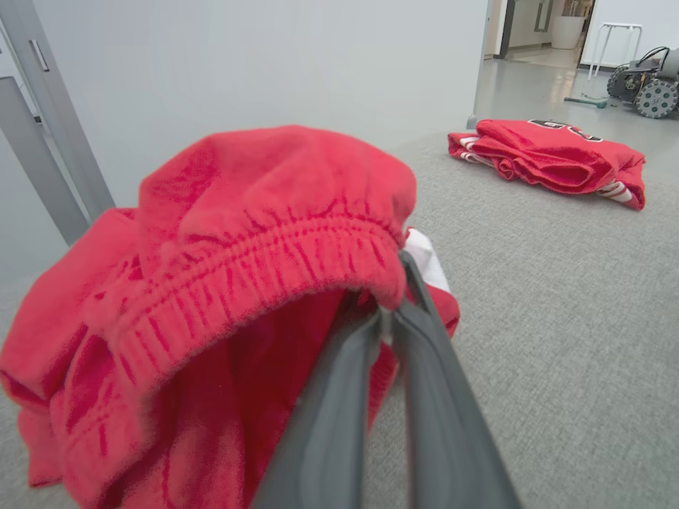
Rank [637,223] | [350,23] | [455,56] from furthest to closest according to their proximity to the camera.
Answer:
[455,56], [350,23], [637,223]

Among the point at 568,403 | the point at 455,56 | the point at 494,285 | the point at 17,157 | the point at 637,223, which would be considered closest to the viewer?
the point at 568,403

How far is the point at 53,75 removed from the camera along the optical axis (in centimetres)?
43.1

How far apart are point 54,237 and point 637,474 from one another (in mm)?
665

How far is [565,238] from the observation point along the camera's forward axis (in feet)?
0.800

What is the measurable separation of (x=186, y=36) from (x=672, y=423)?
0.638 meters

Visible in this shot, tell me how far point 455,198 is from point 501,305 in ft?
0.453

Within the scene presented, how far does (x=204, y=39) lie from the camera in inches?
19.89

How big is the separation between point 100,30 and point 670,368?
0.640 metres

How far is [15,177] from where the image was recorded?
18.17 inches

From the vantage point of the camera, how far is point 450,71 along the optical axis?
85.5 centimetres

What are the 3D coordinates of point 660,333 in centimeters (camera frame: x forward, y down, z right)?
(17.2, 4.5, 18.0)

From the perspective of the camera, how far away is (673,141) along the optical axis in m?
1.469

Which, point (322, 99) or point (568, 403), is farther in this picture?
point (322, 99)

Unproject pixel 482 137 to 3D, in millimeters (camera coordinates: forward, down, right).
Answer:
(355, -127, 155)

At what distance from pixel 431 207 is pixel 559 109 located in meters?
2.274

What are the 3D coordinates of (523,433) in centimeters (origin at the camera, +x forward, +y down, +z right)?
(13.6, 7.4, 7.6)

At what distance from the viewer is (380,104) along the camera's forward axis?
0.762 m

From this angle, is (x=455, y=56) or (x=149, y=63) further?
(x=455, y=56)

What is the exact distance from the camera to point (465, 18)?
0.803 m

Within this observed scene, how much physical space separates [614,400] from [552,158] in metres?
0.243

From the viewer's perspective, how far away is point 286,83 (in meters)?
0.610

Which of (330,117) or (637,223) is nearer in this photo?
(637,223)
